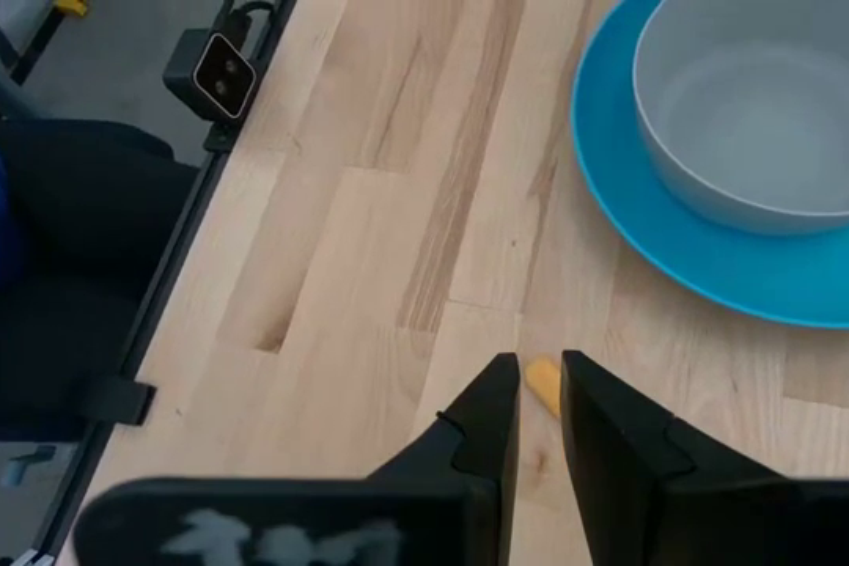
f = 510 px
Determine whether the bowl at x=812, y=101 must move left or right to become horizontally centred in the image. -> left
For the gripper to reach the bowl at x=812, y=101, is the correct image-space direction down or up? -> up
Would a 14 centimetres advance of the gripper leave its fingertips short of the spot where they're even with the bowl at x=812, y=101? Answer yes or no. -> yes
